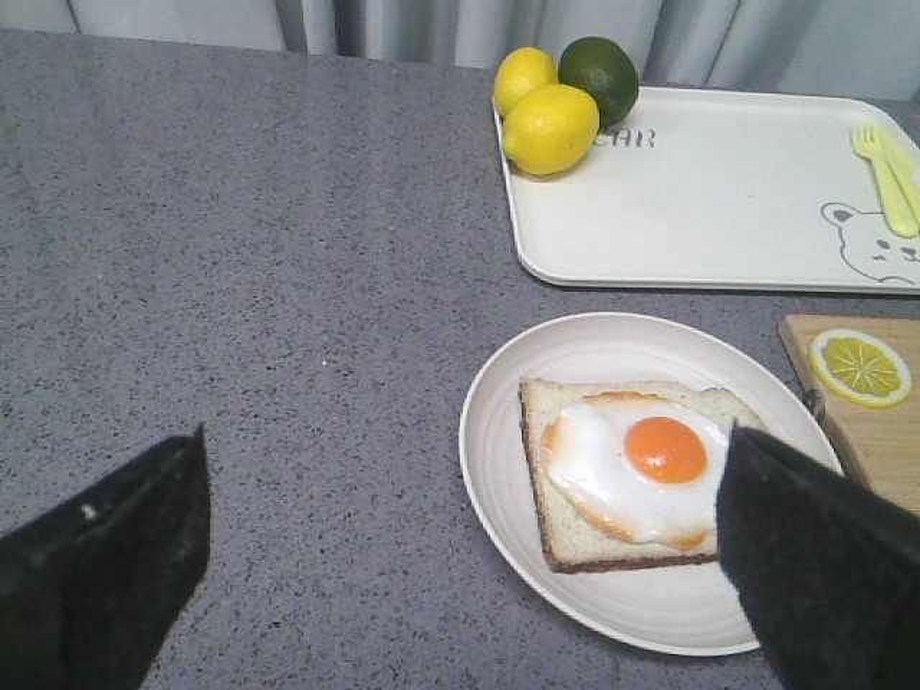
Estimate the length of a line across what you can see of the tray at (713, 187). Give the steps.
Actual span ≈ 31.1 cm
Edge pixels: (506, 184), (876, 193)
Apparent span = √((876 − 506)² + (193 − 184)²) = 370 px
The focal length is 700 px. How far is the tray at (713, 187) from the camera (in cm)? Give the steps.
Depth = focal length × actual span / apparent span = 700 × 31.1 / 370 = 58.8 cm
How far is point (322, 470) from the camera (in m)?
0.368
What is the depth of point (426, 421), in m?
0.396
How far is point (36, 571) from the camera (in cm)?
6.9
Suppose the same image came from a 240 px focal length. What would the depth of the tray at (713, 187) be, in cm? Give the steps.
Depth = focal length × actual span / apparent span = 240 × 31.1 / 370 = 20.2 cm
